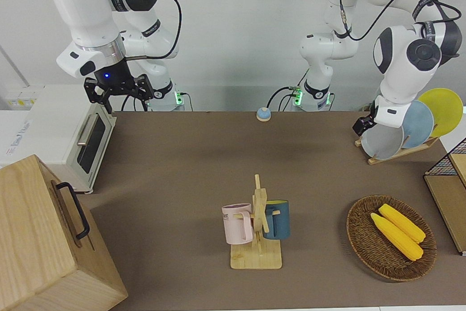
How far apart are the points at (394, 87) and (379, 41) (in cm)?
13.0
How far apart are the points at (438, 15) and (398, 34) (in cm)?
13.3
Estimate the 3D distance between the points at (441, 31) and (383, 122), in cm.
23.0
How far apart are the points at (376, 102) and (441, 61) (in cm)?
16.2
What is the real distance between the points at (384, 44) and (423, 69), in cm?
12.1
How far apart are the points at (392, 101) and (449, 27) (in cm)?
19.2
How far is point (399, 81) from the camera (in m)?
0.623
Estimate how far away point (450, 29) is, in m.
0.624
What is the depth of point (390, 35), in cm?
64.4
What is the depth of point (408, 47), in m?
0.587
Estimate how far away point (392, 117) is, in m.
0.696
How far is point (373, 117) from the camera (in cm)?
79.3
